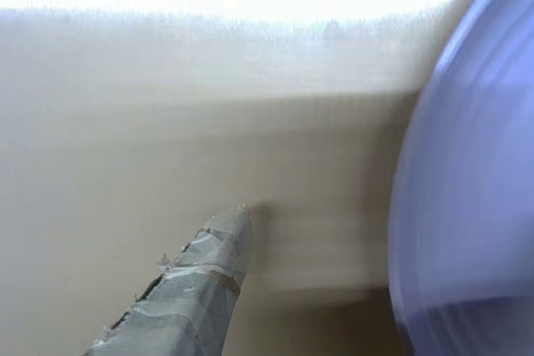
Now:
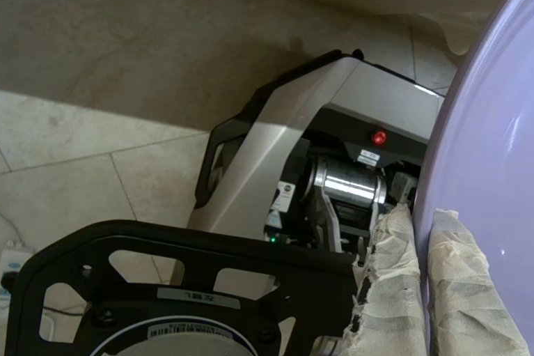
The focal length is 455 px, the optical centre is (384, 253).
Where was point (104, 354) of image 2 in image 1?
out of view
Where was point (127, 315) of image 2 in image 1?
out of view
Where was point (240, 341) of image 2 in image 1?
out of view
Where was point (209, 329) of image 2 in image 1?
out of view
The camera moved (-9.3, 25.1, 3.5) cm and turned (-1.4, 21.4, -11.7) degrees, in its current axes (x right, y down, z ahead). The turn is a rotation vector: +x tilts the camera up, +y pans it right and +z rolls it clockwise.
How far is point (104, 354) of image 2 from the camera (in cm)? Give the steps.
In image 1: out of view, so can't triangulate
Depth ~ 20.2 cm
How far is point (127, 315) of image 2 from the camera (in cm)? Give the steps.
In image 1: out of view, so can't triangulate
Depth ~ 21.7 cm
